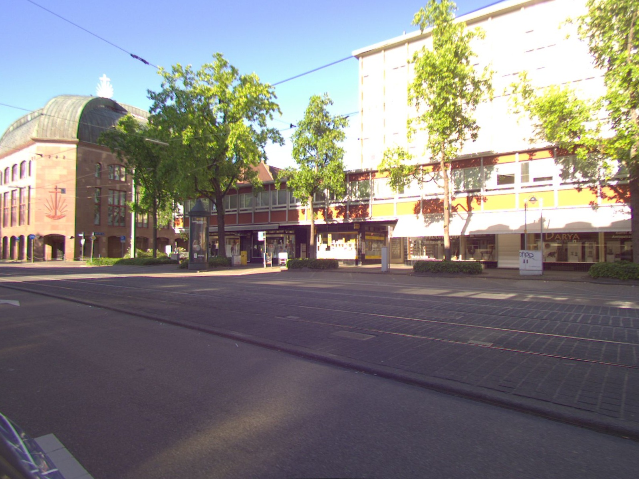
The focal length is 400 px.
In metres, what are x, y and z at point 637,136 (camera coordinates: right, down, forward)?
(13.65, -4.29, 16.61)

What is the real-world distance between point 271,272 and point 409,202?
11737 mm

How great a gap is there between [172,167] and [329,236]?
15.4 metres

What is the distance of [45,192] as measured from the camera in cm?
5556

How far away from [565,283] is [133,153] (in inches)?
1563

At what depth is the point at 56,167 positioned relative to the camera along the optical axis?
184 feet

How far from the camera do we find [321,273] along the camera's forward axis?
26.7 meters

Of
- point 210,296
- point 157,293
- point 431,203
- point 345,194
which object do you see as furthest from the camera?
point 345,194

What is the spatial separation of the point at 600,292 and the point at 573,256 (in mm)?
12095

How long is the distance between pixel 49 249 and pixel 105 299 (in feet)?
199

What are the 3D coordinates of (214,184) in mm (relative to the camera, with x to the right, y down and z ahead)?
(-9195, -4707, 35432)

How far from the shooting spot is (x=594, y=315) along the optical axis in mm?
8124

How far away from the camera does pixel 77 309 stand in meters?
9.74

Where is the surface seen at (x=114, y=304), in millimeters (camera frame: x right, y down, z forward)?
(-5062, 1560, 10077)

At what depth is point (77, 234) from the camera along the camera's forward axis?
56.4 meters

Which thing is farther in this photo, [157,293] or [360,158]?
[360,158]

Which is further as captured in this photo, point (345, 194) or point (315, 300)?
point (345, 194)

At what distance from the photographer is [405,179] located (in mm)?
30965

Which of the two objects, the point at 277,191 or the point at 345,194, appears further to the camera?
the point at 277,191

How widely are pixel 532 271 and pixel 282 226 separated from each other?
975 inches

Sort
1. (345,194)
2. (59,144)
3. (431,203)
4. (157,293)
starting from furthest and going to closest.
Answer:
(59,144)
(345,194)
(431,203)
(157,293)

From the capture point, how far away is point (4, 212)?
6466cm

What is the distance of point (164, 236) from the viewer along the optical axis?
67206 mm
